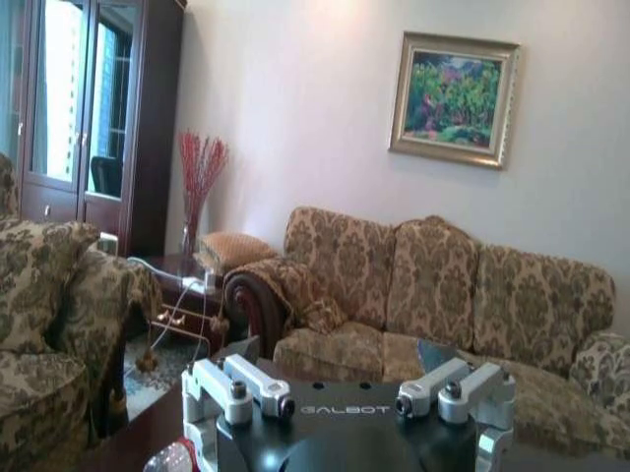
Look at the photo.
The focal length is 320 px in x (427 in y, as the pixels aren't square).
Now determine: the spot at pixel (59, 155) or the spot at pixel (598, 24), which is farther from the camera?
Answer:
The spot at pixel (59, 155)
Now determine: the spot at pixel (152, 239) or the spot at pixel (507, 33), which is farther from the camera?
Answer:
The spot at pixel (152, 239)
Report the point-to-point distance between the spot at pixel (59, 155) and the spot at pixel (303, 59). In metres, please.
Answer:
1.97 m
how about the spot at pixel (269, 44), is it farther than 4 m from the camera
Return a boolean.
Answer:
False
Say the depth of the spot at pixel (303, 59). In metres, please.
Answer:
2.45 m
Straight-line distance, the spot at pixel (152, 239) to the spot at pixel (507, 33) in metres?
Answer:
2.87 m
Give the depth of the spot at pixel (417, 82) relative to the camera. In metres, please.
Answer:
2.29 m
